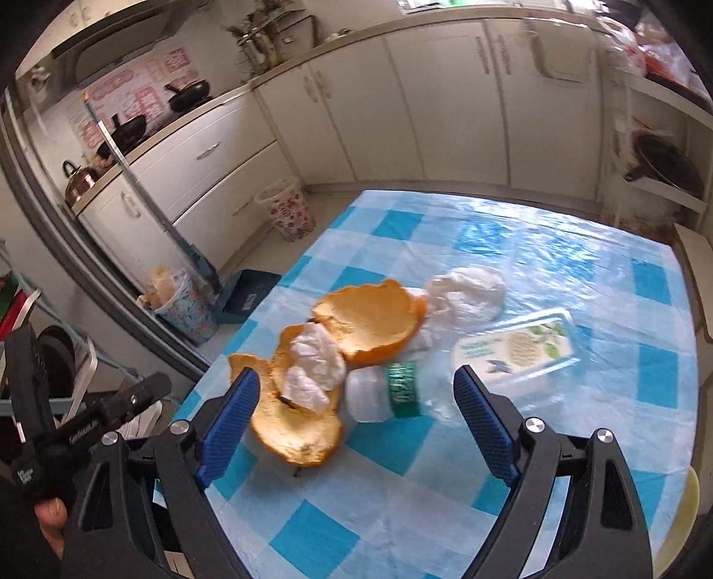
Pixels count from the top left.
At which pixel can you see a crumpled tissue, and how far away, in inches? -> (316, 369), 8.5 in
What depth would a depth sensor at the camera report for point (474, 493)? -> around 5.4 in
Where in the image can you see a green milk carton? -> I don't see the green milk carton anywhere in the frame.
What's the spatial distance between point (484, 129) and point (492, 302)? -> around 34.2 in
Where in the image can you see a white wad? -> (463, 290)
